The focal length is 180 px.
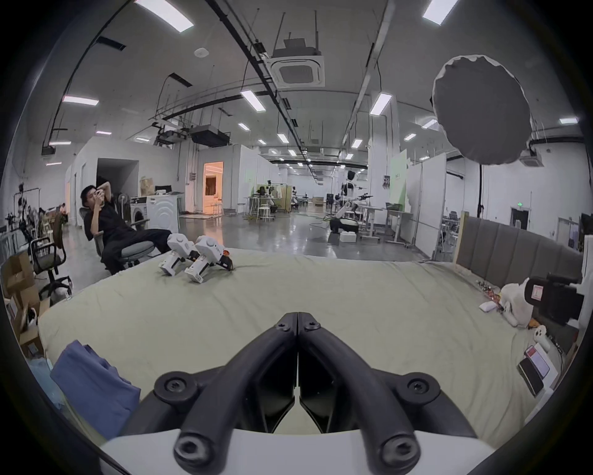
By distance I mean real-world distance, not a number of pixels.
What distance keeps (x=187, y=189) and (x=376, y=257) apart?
23.708ft

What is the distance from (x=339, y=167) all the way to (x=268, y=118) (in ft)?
11.871

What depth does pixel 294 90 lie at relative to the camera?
4.810 metres

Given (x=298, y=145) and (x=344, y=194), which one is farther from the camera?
(x=298, y=145)

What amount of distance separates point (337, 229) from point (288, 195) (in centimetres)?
347.6

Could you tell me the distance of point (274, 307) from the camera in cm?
51.9

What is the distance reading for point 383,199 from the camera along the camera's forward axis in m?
5.297

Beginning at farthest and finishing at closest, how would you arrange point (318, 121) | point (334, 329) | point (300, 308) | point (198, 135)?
point (318, 121) > point (198, 135) > point (300, 308) > point (334, 329)

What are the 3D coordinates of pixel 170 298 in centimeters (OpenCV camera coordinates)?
(-43.1, 20.8, 47.4)

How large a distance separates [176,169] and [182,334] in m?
8.123

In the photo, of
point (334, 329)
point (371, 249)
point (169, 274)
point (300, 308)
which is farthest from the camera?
point (371, 249)

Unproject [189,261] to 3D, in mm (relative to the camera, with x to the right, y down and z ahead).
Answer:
(-567, 124, 806)

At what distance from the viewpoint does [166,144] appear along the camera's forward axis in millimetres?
5305

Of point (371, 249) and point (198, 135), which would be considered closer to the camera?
point (371, 249)

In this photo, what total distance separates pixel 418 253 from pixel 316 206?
4563 millimetres

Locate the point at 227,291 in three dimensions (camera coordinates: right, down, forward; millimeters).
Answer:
(-252, 194, 582)

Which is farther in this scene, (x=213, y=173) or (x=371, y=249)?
(x=213, y=173)

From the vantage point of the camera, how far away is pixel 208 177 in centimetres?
660.6

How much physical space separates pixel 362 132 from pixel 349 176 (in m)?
3.550

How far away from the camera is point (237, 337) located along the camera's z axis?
0.374 m

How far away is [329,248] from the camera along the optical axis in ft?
9.813

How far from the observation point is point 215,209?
21.738ft

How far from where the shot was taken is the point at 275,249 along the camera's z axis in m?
2.884
